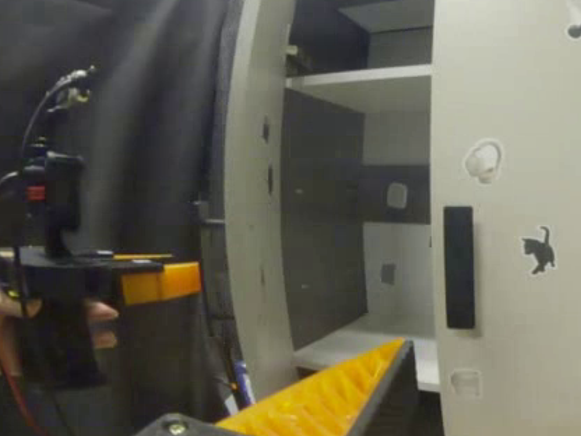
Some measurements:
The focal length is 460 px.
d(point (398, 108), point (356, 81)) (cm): 21.1
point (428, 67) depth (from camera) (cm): 49.8
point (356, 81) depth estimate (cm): 56.4
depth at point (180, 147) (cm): 95.6
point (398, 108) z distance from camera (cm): 74.7
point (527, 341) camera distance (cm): 45.3
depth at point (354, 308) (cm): 82.0
